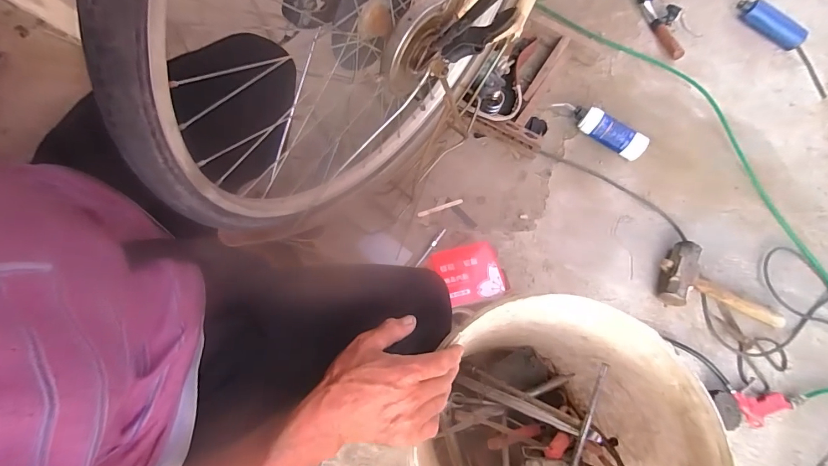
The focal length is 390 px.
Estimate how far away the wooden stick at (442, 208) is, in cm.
87.3
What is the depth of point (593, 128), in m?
0.916
